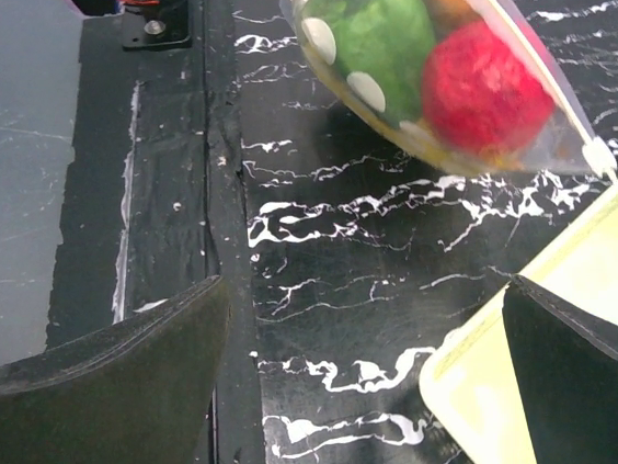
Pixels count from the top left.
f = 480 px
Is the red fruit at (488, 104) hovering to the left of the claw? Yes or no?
No.
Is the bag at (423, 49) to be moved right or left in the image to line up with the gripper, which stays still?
Left.
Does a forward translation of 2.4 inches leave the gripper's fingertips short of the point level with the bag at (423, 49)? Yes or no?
Yes.
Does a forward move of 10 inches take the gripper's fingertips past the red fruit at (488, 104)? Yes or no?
Yes.
